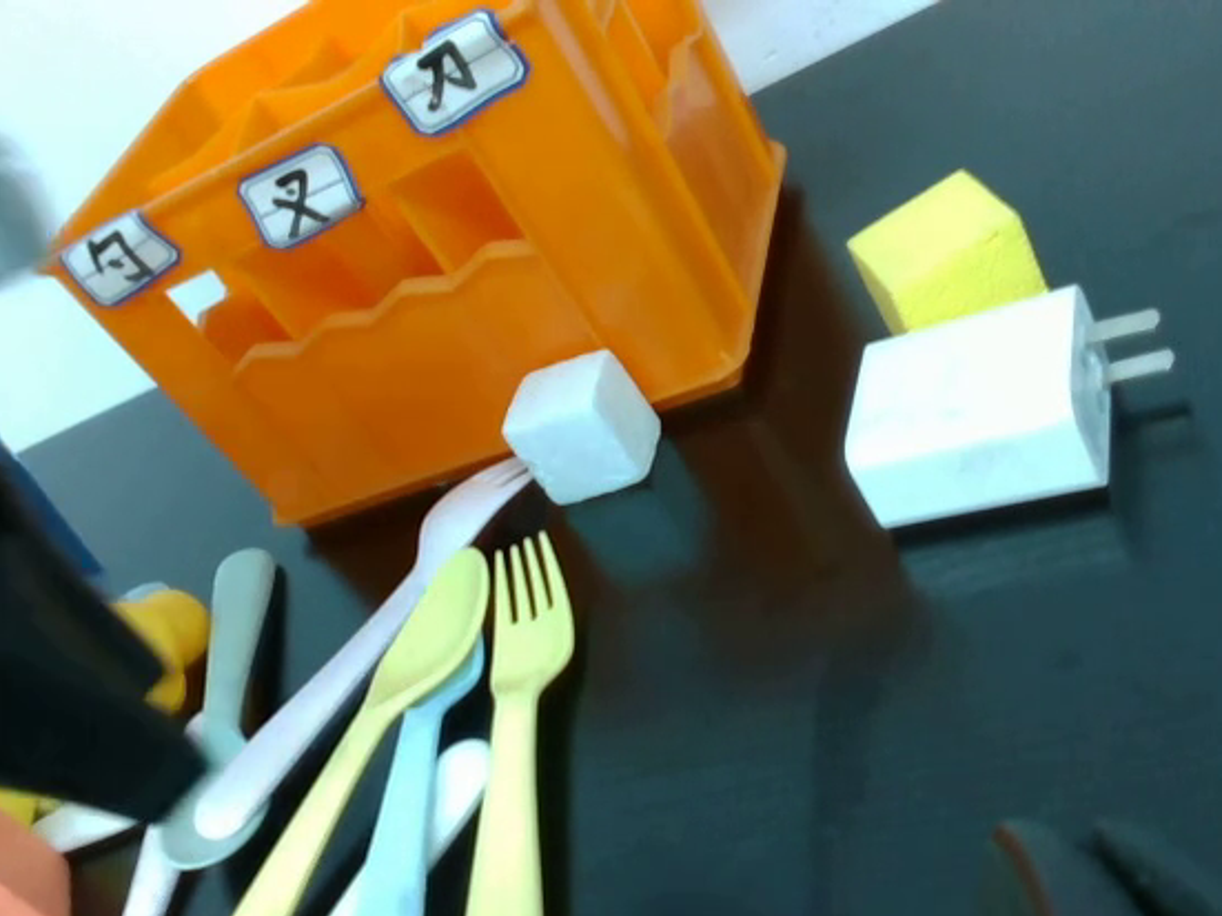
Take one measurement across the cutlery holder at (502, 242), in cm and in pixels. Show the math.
Physical span ≈ 23.4 cm
Edge pixels: (110, 330), (755, 120)
Apparent span = sqrt((755 - 110)^2 + (330 - 120)^2) = 678 px
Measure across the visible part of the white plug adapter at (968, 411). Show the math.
Physical span ≈ 7.9 cm
Edge pixels: (845, 437), (1164, 372)
Apparent span = sqrt((1164 - 845)^2 + (437 - 372)^2) = 326 px
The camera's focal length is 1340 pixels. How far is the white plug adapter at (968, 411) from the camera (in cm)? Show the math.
Depth = focal length * physical span / apparent span = 1340 * 7.9 / 326 = 32.5 cm
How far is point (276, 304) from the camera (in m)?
0.44
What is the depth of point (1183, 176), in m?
0.38
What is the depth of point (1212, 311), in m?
0.34
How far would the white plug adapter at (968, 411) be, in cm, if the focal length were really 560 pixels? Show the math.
Depth = focal length * physical span / apparent span = 560 * 7.9 / 326 = 13.6 cm
